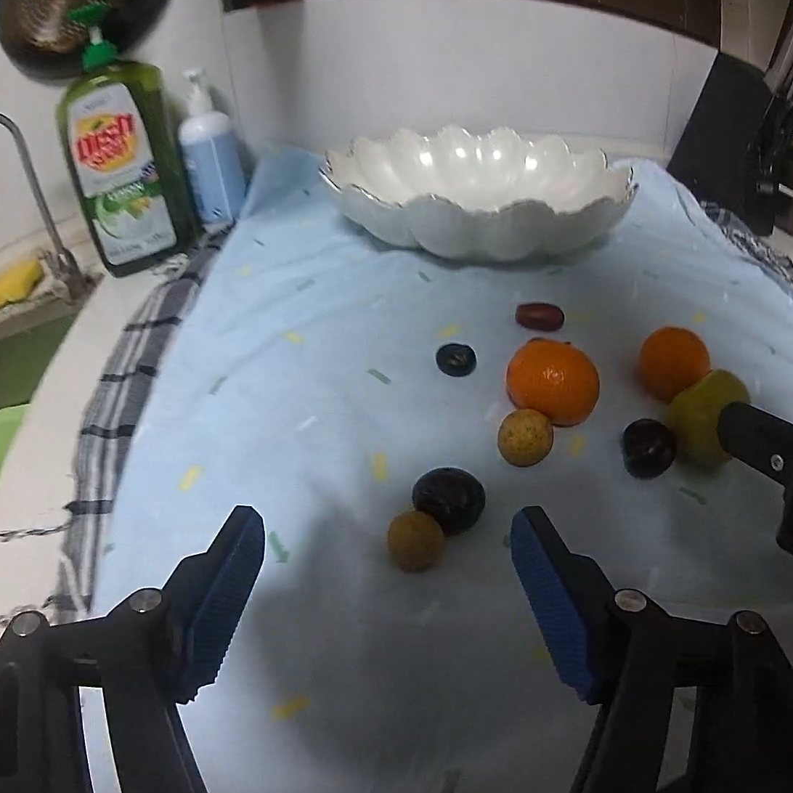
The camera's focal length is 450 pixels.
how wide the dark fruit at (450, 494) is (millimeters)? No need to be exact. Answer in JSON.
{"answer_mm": 29}

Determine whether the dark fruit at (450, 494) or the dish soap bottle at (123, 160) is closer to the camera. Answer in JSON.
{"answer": "dark fruit"}

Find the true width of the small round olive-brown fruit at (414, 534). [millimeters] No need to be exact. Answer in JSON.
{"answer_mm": 21}

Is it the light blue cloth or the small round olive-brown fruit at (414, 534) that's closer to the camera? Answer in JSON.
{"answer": "light blue cloth"}

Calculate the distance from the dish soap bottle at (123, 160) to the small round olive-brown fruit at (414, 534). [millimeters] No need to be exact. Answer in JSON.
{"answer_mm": 409}

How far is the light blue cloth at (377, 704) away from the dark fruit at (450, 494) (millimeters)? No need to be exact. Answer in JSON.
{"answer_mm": 86}

